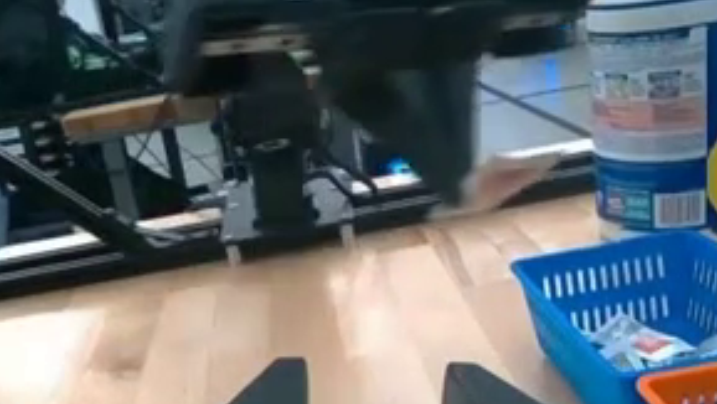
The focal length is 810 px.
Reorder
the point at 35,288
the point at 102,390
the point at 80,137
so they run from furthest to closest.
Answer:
1. the point at 80,137
2. the point at 35,288
3. the point at 102,390

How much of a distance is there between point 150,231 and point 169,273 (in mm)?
47

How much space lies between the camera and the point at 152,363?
0.571 metres

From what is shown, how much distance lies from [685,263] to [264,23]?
0.333 meters

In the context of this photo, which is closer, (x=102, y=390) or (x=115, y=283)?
(x=102, y=390)

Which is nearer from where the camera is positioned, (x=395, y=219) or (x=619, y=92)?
(x=619, y=92)

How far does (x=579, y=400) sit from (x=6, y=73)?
1496mm

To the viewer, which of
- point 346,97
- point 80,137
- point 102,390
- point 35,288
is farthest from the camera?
point 80,137

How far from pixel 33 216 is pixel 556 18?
630 millimetres

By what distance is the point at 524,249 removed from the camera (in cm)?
69.5

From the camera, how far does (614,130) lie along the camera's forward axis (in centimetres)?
59.7

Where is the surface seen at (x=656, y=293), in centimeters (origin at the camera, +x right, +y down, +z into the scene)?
(18.7, 5.9, 51.7)

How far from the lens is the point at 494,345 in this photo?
0.532m

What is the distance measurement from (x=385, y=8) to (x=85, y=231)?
0.508 metres

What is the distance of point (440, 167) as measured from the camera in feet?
1.088

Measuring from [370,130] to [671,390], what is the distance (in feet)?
0.574

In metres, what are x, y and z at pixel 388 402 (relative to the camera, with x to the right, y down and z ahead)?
(0.017, 0.121, 0.479)

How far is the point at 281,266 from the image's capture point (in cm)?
73.0

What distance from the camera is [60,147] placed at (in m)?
1.622

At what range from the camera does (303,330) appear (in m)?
0.591

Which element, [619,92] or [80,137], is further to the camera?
[80,137]

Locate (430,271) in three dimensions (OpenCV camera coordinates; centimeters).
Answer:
(5.9, 5.9, 67.4)

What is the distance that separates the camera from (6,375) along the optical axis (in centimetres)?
57.7
